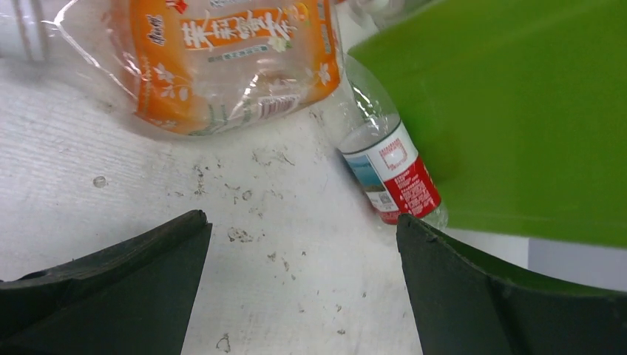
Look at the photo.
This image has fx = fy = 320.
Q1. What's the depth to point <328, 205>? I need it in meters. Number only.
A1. 0.309

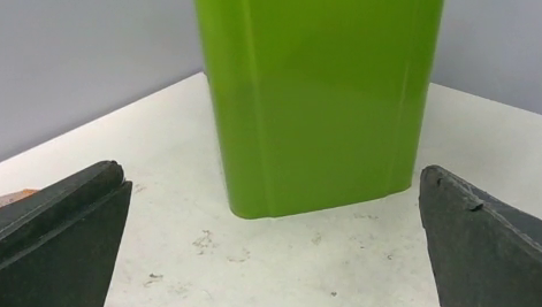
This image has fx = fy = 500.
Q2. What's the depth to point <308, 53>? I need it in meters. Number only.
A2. 0.480

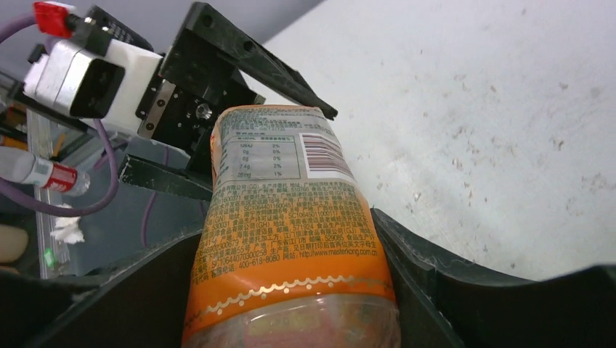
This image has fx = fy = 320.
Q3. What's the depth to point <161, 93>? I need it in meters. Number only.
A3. 0.236

